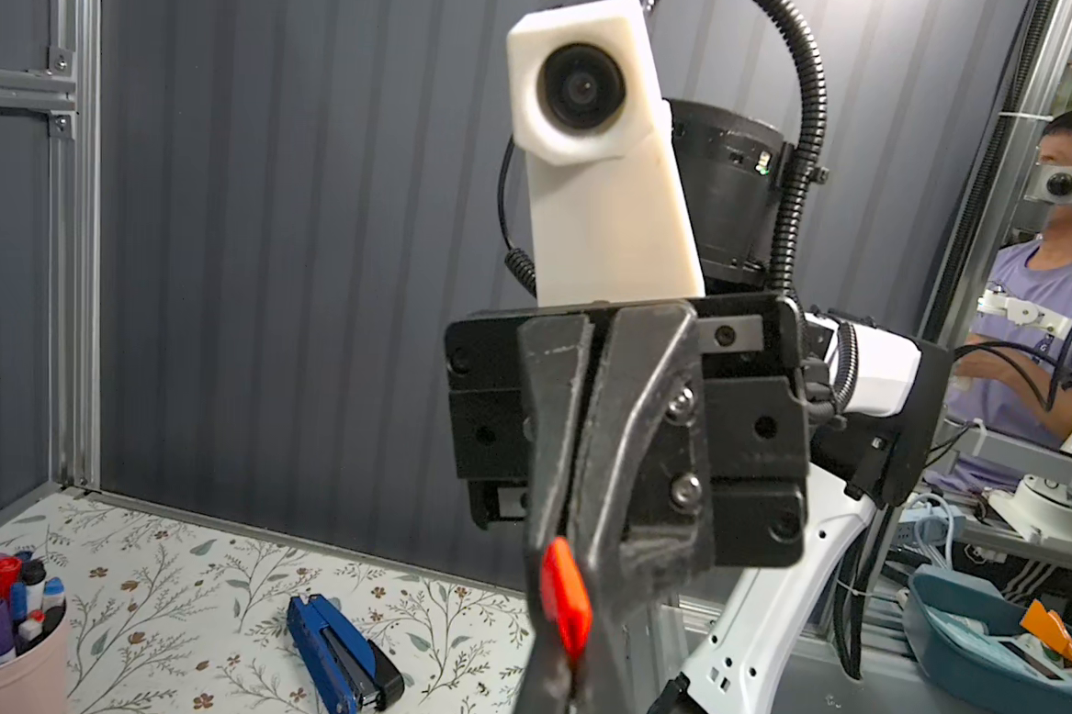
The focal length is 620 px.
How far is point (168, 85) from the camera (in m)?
0.711
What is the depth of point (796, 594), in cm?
47.1
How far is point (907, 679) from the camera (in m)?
0.762
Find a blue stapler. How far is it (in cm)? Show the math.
Position in the image: (353, 674)
Edges: (305, 601), (372, 706)
Span in pixels = sqrt((372 - 305)**2 + (706 - 601)**2) = 125 px
Real span ~ 12.5 cm
Depth = focal length * real span / span in pixels = 620 * 12.5 / 125 = 62.0 cm
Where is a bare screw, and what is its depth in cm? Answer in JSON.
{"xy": [683, 491], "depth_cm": 14.9}
